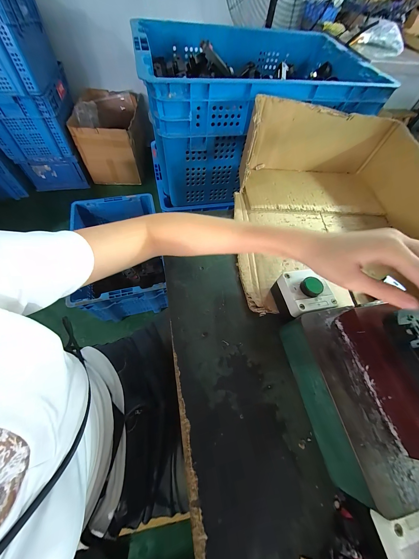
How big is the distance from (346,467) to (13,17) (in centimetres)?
166.2

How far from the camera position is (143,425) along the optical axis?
0.379m

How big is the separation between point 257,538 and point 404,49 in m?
1.934

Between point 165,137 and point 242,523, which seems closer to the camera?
point 242,523

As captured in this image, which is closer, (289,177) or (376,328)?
(376,328)

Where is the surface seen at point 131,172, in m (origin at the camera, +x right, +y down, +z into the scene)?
(-0.570, -0.785, 1.438)

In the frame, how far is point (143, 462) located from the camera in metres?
0.348

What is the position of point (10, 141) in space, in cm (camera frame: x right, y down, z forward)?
(-108.4, -75.5, 107.1)

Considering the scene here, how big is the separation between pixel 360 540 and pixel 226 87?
68.9cm

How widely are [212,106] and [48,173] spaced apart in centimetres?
143.8

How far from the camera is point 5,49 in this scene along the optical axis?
80.9 centimetres

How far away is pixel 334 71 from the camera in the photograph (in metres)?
0.560

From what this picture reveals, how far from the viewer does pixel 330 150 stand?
0.474m

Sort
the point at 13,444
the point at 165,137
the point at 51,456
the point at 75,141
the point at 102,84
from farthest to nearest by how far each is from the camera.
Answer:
the point at 102,84 > the point at 75,141 > the point at 165,137 > the point at 51,456 > the point at 13,444

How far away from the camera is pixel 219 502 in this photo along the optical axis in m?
0.214

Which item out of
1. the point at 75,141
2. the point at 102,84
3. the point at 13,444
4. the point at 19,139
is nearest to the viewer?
the point at 13,444

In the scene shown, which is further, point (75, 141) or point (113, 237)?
point (75, 141)

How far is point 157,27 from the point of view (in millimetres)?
517

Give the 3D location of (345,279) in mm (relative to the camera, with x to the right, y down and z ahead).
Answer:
(133, 0, 192)

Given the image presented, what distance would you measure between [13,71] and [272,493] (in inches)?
63.68

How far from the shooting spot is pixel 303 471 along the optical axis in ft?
0.772

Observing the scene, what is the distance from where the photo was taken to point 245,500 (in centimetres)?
21.5

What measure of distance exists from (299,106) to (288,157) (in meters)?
0.102
